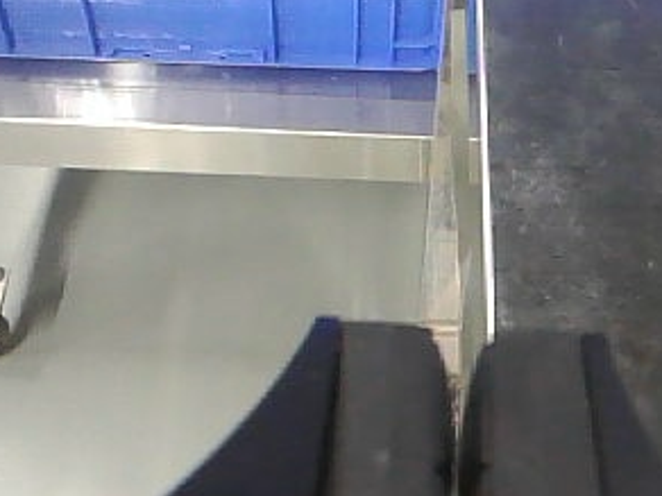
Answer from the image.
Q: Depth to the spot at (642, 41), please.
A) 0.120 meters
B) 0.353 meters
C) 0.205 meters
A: B
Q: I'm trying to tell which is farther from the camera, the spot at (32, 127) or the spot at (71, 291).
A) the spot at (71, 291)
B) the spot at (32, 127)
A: A
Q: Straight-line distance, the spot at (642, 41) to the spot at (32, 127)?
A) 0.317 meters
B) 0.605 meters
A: B
